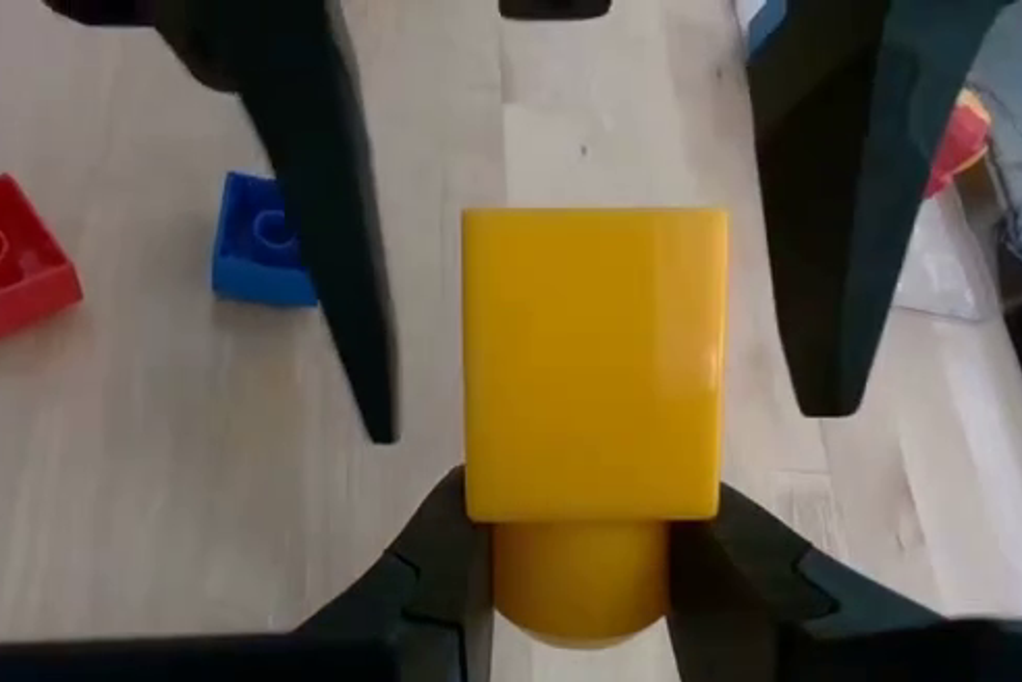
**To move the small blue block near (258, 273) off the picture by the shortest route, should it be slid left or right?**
Left

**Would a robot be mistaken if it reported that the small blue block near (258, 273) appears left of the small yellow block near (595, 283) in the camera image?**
No

